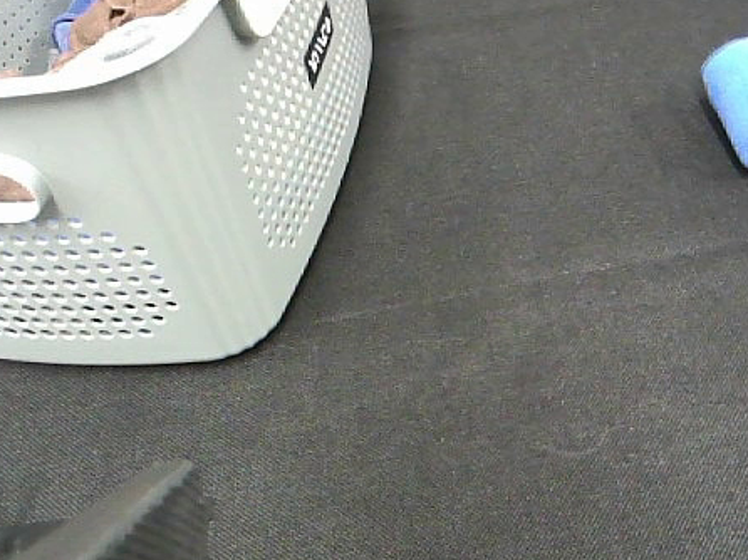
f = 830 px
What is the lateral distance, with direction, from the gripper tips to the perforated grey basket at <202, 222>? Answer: 115 mm left
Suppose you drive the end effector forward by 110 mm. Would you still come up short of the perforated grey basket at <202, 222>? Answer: yes
